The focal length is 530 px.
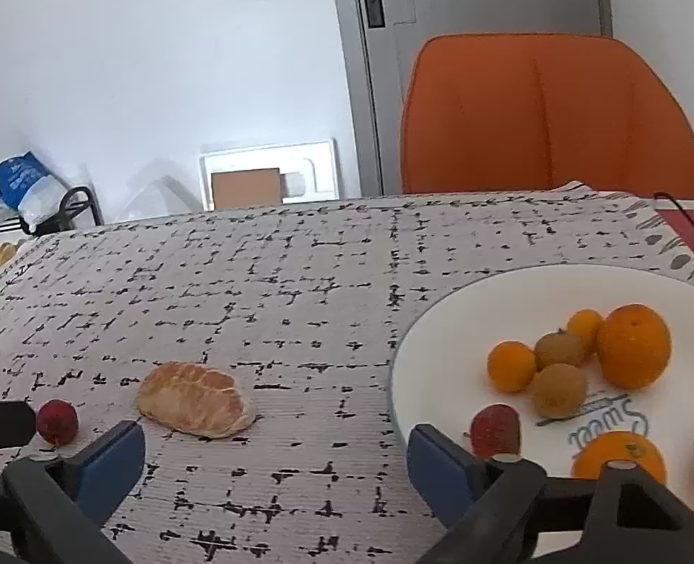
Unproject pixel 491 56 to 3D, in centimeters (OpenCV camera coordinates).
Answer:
(22.4, -33.5, 73.0)

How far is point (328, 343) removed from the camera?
0.316 meters

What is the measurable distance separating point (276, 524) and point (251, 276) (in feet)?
0.756

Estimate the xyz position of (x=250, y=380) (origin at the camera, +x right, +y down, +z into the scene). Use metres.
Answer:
(-0.053, 0.055, 0.290)

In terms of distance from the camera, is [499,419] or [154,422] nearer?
[499,419]

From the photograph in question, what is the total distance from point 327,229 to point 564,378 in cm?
28.3

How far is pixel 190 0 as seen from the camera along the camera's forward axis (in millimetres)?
1529

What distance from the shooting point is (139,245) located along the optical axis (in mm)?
500

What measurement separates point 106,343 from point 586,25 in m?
1.716

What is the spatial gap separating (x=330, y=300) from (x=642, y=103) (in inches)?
25.41

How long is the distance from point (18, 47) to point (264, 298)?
192.5 centimetres

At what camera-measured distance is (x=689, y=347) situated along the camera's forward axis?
0.243 meters

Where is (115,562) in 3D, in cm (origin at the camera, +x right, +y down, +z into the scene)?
(-2.8, 3.5, 5.6)

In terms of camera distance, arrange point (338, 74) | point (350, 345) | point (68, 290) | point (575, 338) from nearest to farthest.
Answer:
point (575, 338)
point (350, 345)
point (68, 290)
point (338, 74)

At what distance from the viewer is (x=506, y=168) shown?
0.734 m

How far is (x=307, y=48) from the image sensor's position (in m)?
1.590

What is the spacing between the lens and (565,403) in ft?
0.733

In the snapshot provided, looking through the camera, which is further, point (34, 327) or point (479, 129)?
point (479, 129)

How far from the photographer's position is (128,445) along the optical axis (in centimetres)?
11.4

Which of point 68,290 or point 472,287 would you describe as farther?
point 68,290

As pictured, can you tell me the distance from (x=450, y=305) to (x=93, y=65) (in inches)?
72.47

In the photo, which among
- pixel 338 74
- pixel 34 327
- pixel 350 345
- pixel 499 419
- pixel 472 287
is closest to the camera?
pixel 499 419

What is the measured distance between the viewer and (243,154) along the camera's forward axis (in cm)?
175.2
